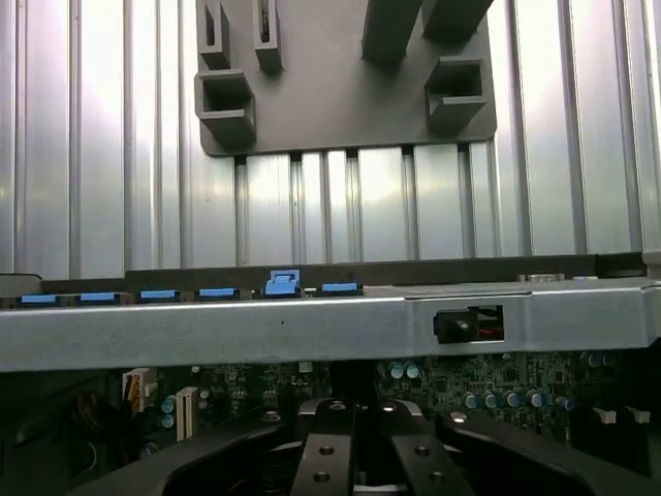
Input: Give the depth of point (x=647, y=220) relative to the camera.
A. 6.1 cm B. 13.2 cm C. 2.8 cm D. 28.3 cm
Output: D
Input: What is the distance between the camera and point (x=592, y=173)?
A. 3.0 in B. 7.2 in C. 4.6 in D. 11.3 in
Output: D
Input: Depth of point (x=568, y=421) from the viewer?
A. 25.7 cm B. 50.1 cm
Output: A
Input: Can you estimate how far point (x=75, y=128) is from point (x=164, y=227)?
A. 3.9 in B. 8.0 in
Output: A
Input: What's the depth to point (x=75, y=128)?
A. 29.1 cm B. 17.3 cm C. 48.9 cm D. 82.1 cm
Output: A
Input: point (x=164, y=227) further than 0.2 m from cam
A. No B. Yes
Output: B
